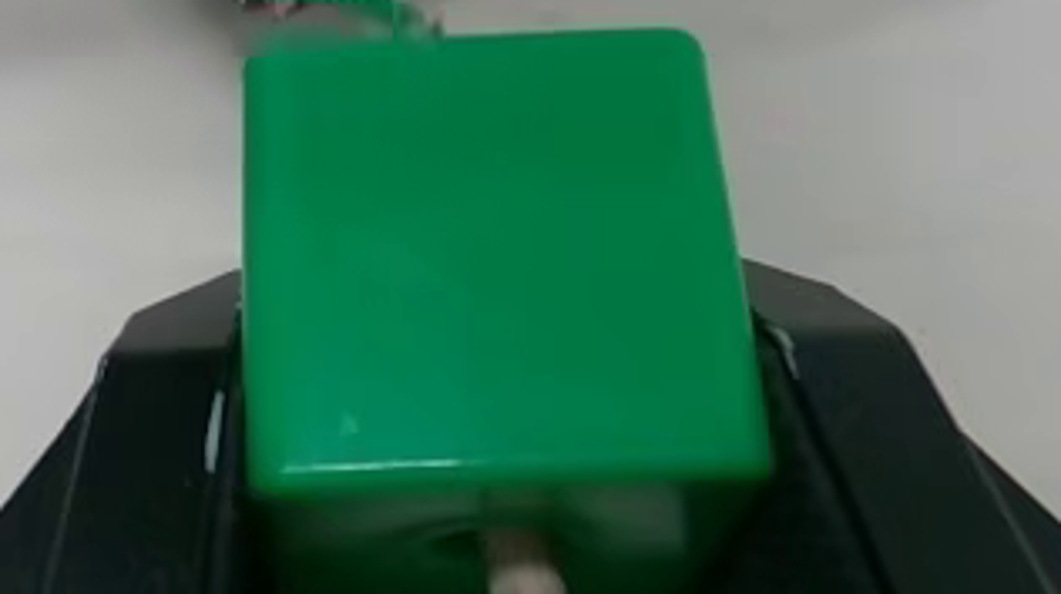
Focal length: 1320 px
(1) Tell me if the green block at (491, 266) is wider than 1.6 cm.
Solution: yes
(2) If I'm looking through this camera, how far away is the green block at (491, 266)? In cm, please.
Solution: 7.2 cm
